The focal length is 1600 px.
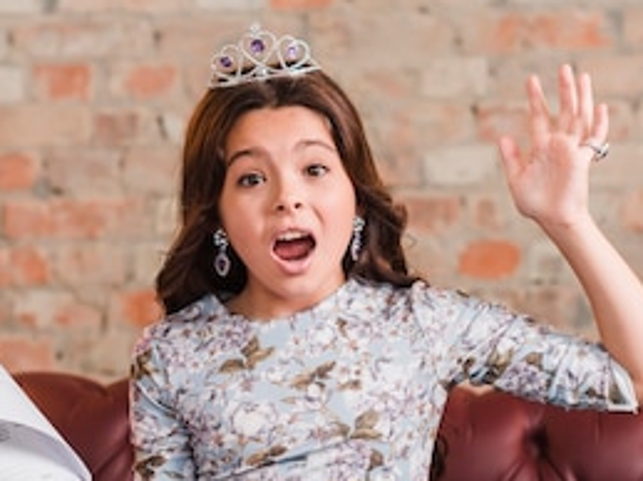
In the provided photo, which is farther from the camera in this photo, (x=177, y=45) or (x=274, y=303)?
(x=177, y=45)

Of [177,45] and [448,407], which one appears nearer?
[448,407]

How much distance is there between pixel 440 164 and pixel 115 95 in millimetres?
563

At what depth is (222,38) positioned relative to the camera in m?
2.68

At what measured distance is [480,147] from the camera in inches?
104

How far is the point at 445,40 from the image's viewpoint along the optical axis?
2.63 m

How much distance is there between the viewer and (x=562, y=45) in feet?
8.58

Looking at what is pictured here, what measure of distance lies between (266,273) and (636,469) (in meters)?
0.69

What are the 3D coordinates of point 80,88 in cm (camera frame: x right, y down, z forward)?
(-41, -26, 271)

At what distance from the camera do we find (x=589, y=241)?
1540mm

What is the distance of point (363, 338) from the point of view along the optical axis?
5.94ft

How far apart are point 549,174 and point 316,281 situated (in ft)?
1.23

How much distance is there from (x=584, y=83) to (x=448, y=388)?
534 millimetres

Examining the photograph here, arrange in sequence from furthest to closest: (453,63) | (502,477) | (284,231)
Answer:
(453,63)
(502,477)
(284,231)

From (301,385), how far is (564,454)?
1.88 feet

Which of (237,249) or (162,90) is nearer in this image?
(237,249)

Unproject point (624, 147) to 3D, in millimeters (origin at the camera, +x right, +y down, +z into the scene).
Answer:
(485, -149, 2606)

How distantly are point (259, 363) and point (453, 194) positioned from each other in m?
0.92

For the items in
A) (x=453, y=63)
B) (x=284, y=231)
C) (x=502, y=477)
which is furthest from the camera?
(x=453, y=63)

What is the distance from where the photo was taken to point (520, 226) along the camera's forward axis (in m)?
2.63

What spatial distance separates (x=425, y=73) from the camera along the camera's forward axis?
264 centimetres

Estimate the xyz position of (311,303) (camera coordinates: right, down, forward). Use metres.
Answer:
(-0.01, 0.07, 1.84)

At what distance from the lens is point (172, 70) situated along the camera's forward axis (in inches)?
106
